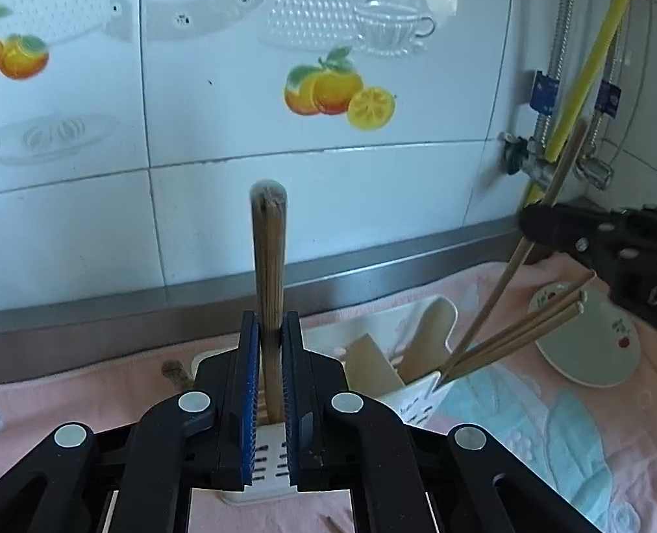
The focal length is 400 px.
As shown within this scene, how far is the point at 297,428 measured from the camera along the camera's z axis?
78mm

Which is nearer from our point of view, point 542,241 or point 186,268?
point 542,241

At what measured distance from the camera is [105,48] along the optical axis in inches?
7.41

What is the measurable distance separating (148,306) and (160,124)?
0.148 meters

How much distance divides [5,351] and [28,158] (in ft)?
0.567

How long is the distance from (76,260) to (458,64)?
0.365 meters

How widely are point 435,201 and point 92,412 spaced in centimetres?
38.9

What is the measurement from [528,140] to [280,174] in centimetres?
30.4

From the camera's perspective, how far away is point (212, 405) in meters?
0.078

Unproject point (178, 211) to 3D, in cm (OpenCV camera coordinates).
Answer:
(-11.1, -4.1, 28.2)

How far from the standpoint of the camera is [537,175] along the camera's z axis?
15.19 inches

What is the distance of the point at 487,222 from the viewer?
0.472 metres

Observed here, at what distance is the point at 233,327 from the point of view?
1.128 ft

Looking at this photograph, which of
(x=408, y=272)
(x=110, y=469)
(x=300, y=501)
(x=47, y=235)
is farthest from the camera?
(x=408, y=272)

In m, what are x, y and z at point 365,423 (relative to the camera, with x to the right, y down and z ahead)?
(0.008, 0.032, 0.076)

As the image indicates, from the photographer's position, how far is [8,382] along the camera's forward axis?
0.266m

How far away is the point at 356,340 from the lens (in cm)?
29.3

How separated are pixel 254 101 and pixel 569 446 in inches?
18.10

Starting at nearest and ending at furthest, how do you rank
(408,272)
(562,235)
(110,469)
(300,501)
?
(110,469) → (562,235) → (300,501) → (408,272)

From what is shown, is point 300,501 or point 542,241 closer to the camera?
point 542,241

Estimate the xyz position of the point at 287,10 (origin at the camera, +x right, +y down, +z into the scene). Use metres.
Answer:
(-0.023, -0.170, 0.226)

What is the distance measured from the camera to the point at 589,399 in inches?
15.67
